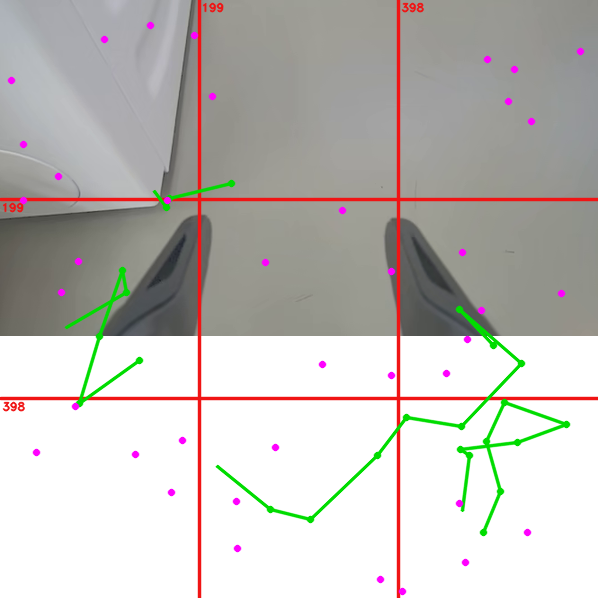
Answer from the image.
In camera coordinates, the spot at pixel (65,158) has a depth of 12.6 inches.
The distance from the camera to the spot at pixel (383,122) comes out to 17.5 inches.
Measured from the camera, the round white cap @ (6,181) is 13.6 inches away.
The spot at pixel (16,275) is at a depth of 15.3 inches.
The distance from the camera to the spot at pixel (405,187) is 15.9 inches.
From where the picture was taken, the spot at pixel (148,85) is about 15.0 inches away.
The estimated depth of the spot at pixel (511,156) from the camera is 16.2 inches.
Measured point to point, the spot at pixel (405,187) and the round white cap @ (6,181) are 13.1 inches apart.
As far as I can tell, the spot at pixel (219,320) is 13.9 inches from the camera.
